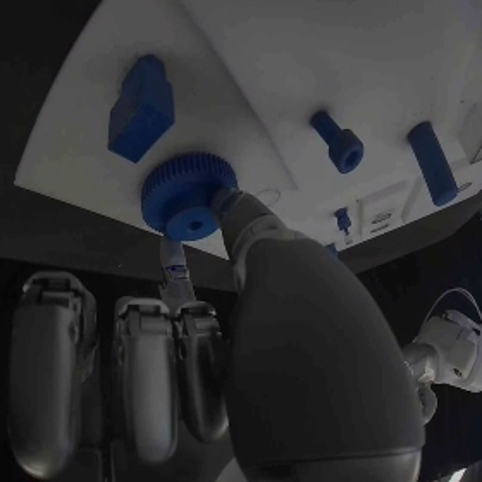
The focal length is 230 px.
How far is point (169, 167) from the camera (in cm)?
11.3
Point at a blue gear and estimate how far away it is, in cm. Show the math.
Position in the image: (178, 195)
Endpoints: (148, 175), (208, 204)
Size in the image = √((208 - 148)² + (204 - 175)²) = 67 px
Real size ≈ 3.6 cm
Depth = focal length · real size / size in the image = 230 · 3.6 / 67 = 12.4 cm
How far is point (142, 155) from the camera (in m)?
0.07
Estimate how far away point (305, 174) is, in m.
0.13
